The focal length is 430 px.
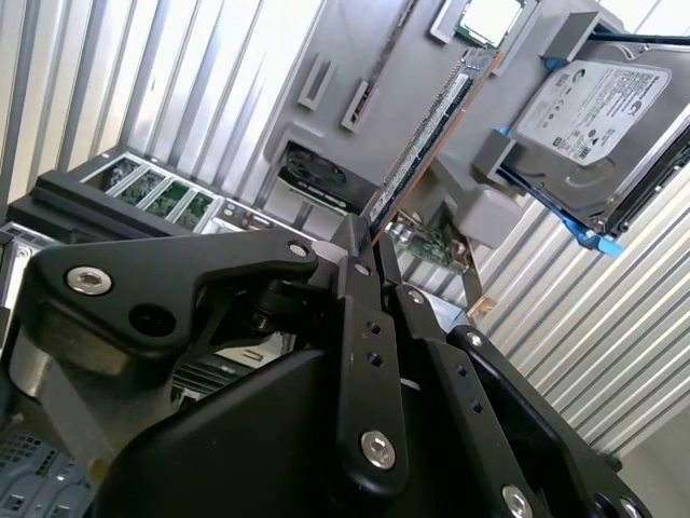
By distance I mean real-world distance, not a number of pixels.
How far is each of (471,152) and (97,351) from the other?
1.121ft

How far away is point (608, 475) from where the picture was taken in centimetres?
8.4

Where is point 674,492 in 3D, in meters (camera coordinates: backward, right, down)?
(-1.248, 0.974, 0.691)

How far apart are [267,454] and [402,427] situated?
0.072ft

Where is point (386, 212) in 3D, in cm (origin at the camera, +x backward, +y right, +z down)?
(-14.2, 1.4, -1.5)

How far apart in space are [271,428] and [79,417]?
0.096 feet

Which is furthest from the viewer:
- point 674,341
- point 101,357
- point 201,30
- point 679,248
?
point 674,341

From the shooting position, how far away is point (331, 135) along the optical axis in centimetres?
34.3

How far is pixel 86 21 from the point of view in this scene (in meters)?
0.306

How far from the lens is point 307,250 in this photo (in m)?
0.111

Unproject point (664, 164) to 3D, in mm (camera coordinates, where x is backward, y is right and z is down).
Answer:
(-215, 164, -48)

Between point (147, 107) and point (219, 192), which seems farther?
point (219, 192)

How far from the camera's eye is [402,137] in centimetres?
34.8

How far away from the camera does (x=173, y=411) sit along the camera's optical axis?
6.8cm

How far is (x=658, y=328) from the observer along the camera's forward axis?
463 millimetres

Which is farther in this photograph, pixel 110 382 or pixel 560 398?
pixel 560 398

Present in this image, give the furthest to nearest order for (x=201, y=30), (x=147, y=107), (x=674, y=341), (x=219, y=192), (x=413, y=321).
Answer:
(x=674, y=341), (x=219, y=192), (x=147, y=107), (x=201, y=30), (x=413, y=321)

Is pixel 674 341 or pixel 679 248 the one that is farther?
pixel 674 341

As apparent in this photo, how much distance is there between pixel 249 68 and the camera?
1.063 feet

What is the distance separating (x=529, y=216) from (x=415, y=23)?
0.638 ft

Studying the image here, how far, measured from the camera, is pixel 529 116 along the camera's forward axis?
1.062ft

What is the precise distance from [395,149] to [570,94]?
131 millimetres

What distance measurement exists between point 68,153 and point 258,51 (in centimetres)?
17.9
